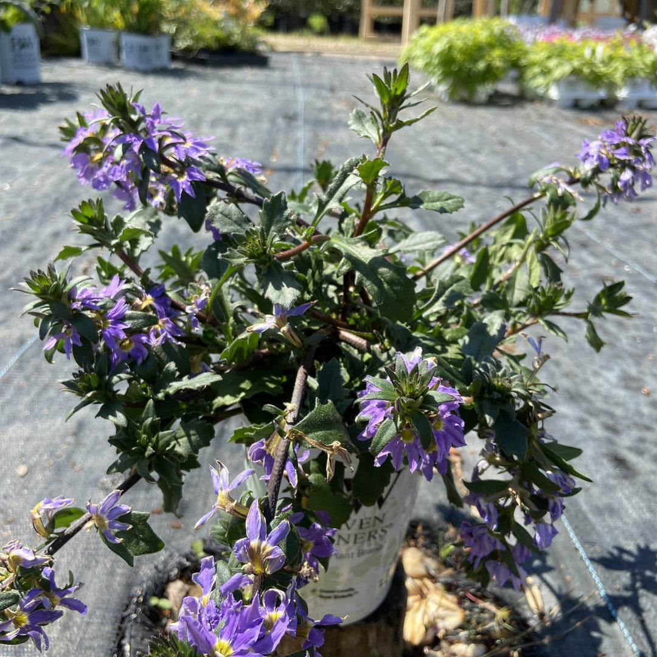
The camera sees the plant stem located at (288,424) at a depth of 0.443m.
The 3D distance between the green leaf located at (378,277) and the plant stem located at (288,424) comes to 0.098m.
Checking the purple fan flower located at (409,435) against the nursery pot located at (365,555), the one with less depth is the purple fan flower.
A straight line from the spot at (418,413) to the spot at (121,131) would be 0.236m long.
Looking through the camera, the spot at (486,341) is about 0.522m away.
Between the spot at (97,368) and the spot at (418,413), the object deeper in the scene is the spot at (97,368).
